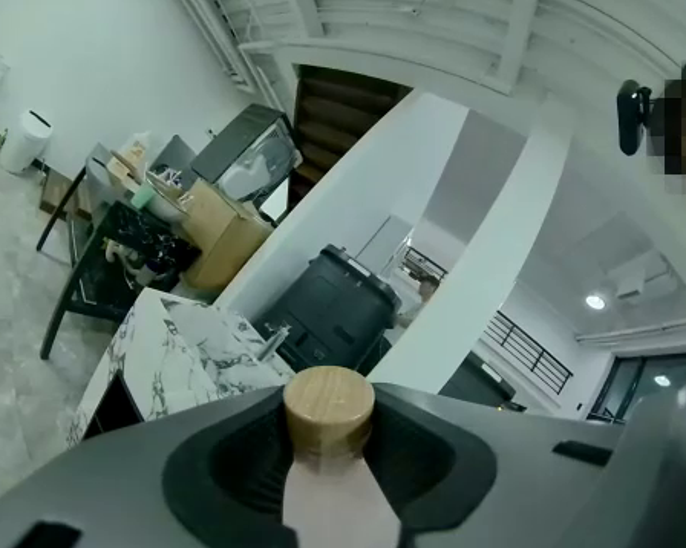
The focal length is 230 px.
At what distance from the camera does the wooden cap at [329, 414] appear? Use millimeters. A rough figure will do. Its depth is about 78 mm.
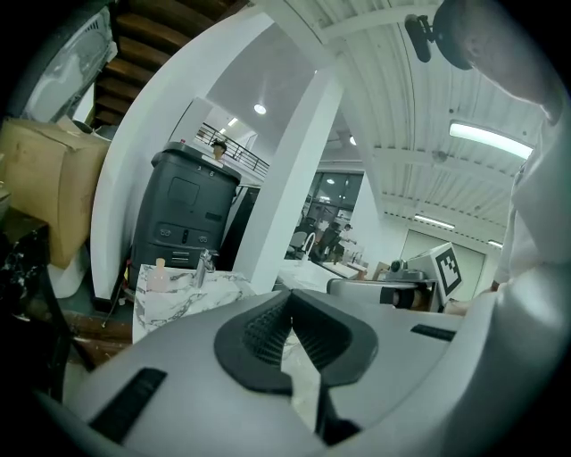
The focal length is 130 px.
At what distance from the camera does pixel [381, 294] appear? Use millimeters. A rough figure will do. Its depth is about 124 mm.
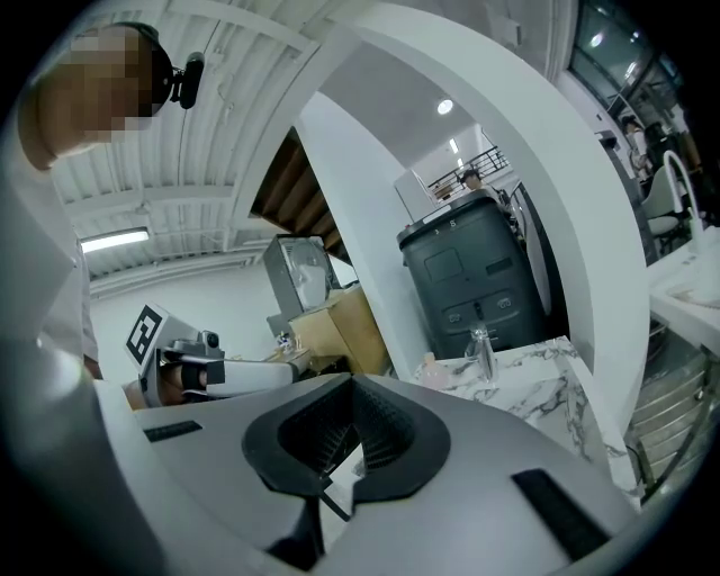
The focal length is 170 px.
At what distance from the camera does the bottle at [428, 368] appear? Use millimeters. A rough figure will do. Its depth is about 519 mm.
